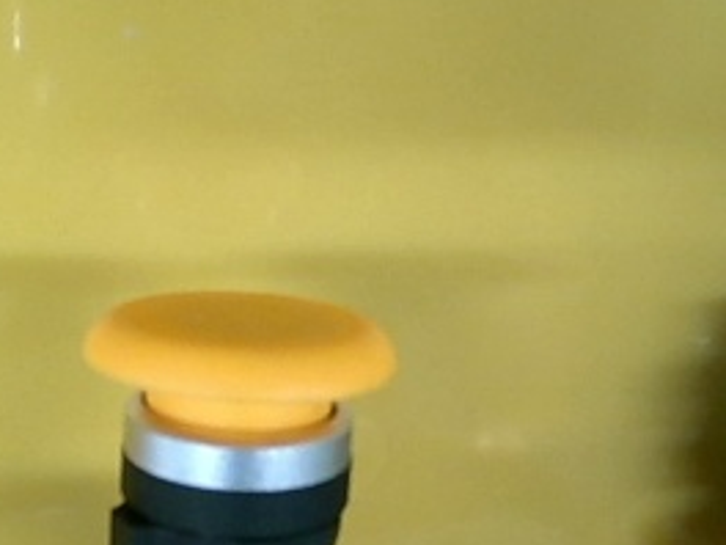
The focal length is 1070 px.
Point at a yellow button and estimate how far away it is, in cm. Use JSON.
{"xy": [224, 364], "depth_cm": 13.5}
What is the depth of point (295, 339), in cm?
14.0
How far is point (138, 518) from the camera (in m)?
0.139
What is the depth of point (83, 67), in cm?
16.7
